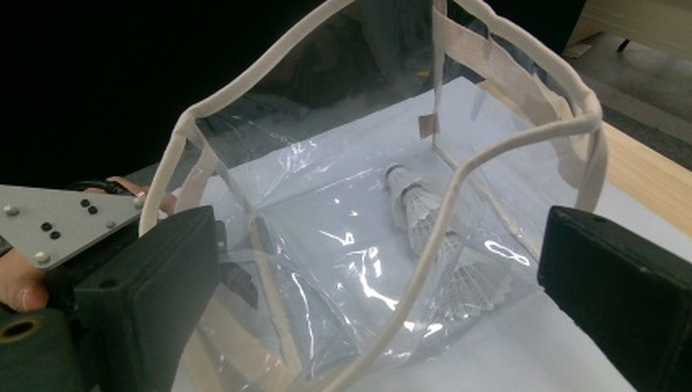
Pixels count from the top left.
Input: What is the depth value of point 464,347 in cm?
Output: 28.5
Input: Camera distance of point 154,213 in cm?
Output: 20.1
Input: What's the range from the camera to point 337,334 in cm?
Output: 29.8
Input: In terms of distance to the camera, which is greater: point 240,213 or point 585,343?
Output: point 240,213
